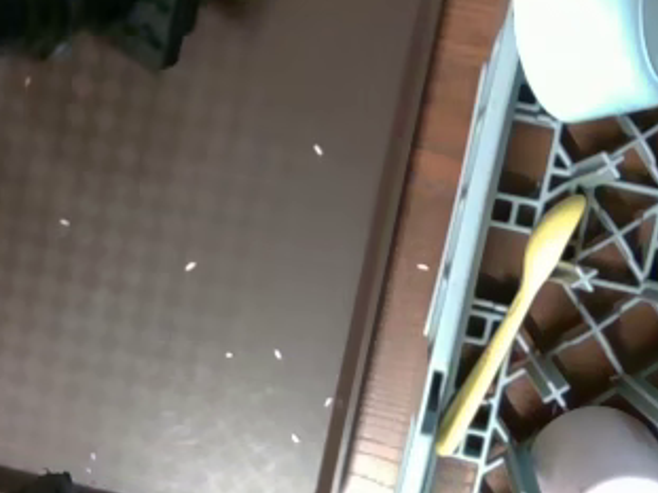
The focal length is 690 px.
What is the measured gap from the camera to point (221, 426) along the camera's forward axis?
0.423 m

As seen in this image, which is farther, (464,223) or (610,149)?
(610,149)

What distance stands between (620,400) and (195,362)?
25.2 cm

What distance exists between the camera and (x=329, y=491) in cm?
40.9

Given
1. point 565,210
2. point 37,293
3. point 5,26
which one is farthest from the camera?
point 37,293

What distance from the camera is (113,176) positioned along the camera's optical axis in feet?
1.417

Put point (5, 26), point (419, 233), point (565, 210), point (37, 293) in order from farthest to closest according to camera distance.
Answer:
1. point (37, 293)
2. point (419, 233)
3. point (565, 210)
4. point (5, 26)

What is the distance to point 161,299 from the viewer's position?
16.84 inches

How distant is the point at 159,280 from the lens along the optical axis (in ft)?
1.403

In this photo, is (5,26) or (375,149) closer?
(5,26)

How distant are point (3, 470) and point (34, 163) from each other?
19.3 cm

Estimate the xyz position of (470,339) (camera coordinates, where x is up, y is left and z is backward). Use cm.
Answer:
(-5.3, -8.1, -38.2)

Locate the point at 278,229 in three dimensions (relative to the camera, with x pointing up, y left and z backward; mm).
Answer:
(10, 29, -414)

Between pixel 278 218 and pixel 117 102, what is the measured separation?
12.0 centimetres

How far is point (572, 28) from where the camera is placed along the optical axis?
280 millimetres

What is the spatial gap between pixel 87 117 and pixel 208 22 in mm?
93

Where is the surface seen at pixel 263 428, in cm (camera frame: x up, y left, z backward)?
(-11.0, 3.9, -41.8)

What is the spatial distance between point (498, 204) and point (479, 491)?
16.7 centimetres

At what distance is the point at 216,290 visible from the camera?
0.421 metres

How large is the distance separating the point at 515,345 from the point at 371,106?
0.161m

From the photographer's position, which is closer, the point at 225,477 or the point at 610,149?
the point at 610,149

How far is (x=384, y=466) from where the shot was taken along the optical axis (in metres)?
0.407

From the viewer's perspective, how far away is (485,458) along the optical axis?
1.255 ft
